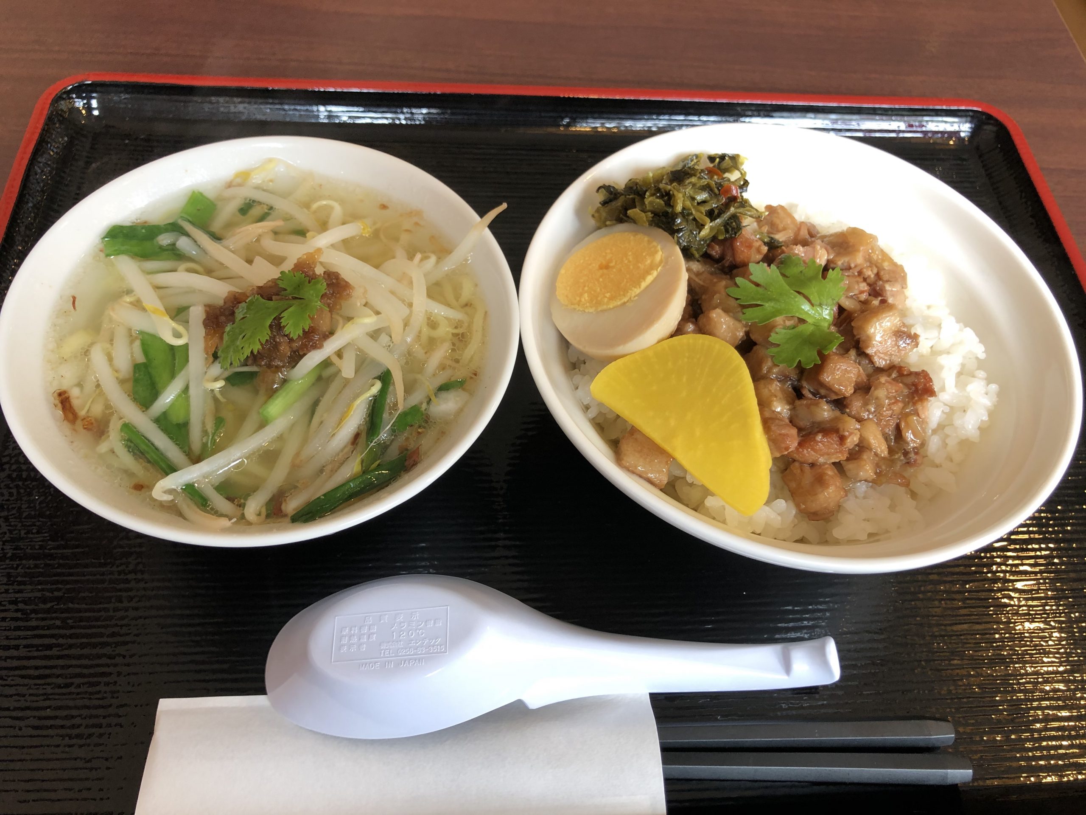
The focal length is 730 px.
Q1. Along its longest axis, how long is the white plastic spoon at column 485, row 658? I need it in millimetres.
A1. Around 156 millimetres long.

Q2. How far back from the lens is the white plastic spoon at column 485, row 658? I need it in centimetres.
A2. I'd say 19.7 centimetres.

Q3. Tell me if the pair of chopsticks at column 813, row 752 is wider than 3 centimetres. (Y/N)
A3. N.

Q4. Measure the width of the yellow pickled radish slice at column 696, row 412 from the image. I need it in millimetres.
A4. Best guess: 37 millimetres.

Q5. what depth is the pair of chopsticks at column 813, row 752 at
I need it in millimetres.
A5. 209 millimetres, roughly.

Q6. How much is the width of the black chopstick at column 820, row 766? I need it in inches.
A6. Best guess: 0.3 inches.

